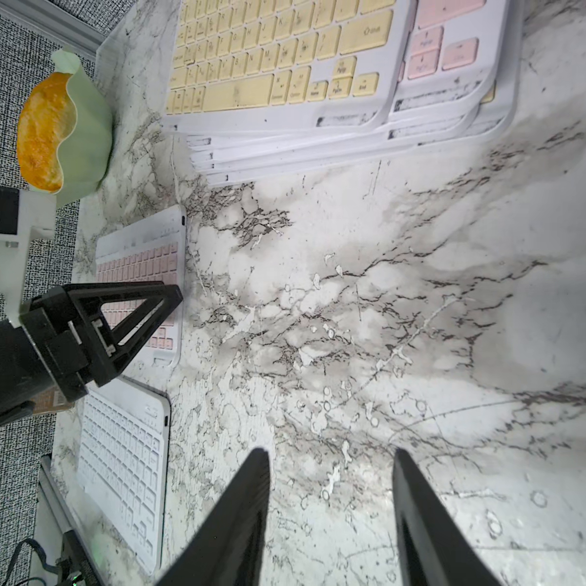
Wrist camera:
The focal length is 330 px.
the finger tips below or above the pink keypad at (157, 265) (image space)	below
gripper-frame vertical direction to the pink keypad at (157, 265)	down
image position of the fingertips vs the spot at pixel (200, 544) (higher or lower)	higher
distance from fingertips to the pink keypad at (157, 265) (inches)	13.2
